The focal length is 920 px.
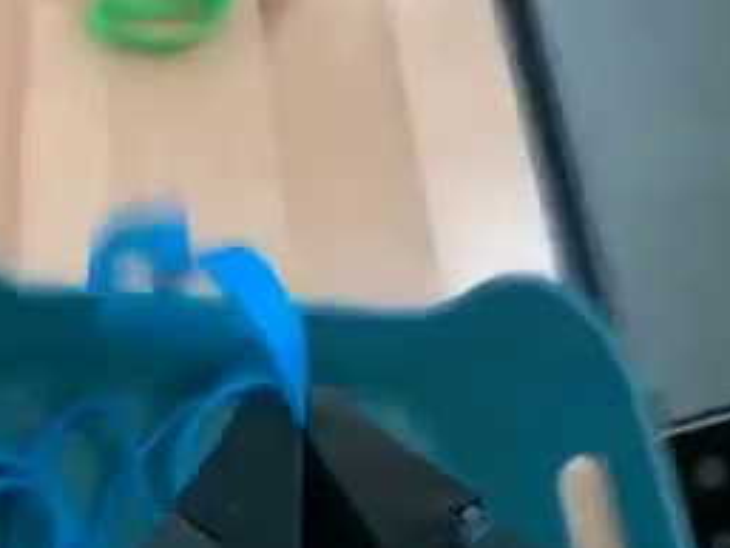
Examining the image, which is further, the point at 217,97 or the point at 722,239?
the point at 722,239

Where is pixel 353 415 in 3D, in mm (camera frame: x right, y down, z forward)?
(-2, 15, 100)

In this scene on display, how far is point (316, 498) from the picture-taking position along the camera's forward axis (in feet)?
0.28

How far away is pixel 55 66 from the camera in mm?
224

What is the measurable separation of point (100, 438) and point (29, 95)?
8.9cm

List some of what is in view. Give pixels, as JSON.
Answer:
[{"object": "blue rubber band", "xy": [259, 302]}]

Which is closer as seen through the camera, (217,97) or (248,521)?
(248,521)

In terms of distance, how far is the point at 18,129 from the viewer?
0.695ft

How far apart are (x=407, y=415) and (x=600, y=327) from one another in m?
0.05

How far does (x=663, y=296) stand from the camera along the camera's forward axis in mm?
1595

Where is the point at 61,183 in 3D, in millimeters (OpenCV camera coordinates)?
(-73, -22, 212)

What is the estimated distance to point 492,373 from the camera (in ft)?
0.69

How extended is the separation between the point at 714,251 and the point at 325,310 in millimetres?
1638

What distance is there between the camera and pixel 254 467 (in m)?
0.08

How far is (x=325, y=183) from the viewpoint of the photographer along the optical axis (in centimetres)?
25.5

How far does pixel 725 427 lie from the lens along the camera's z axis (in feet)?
0.77

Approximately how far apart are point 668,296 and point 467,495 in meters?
1.59

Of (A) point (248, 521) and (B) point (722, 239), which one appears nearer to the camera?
(A) point (248, 521)
